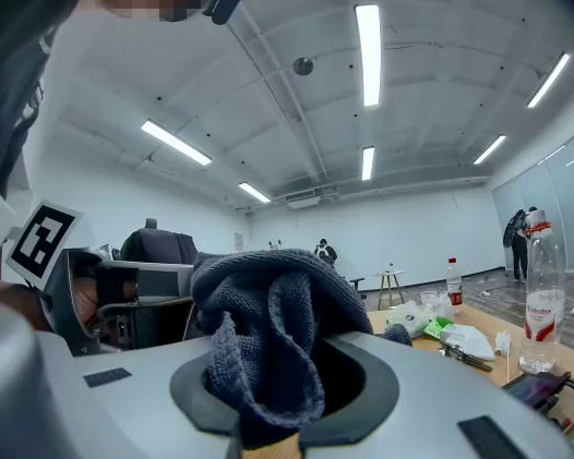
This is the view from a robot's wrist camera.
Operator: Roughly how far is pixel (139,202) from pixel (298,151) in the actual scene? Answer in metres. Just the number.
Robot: 3.36
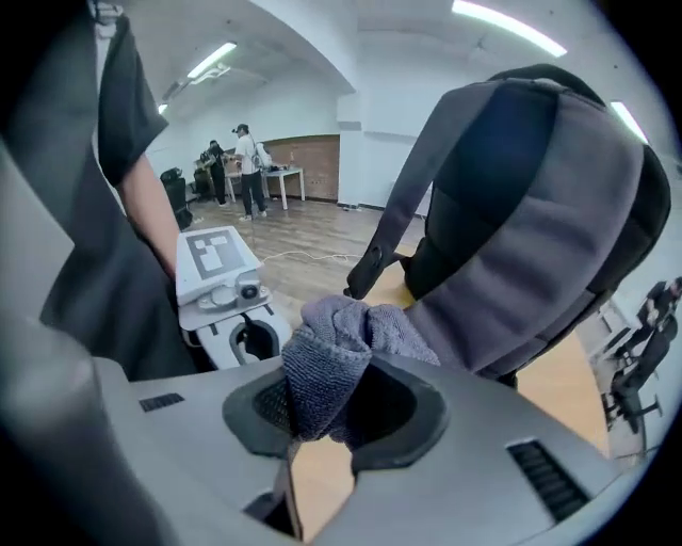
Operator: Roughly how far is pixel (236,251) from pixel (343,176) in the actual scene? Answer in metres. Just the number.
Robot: 3.27
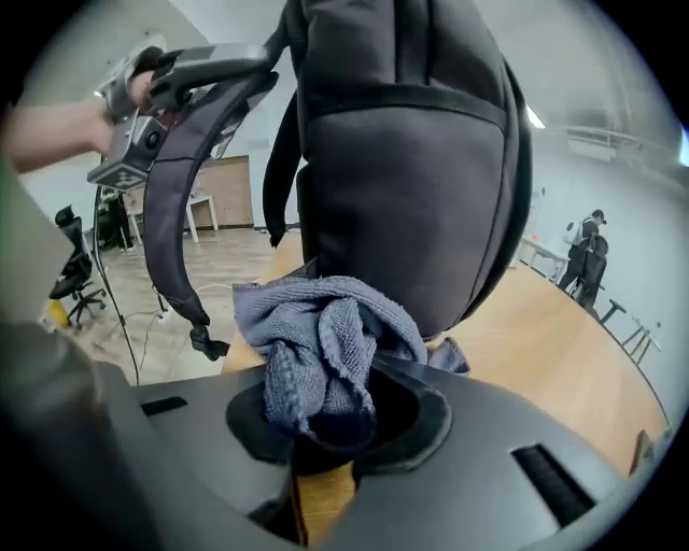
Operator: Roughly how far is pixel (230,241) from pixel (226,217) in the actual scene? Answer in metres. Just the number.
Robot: 0.93
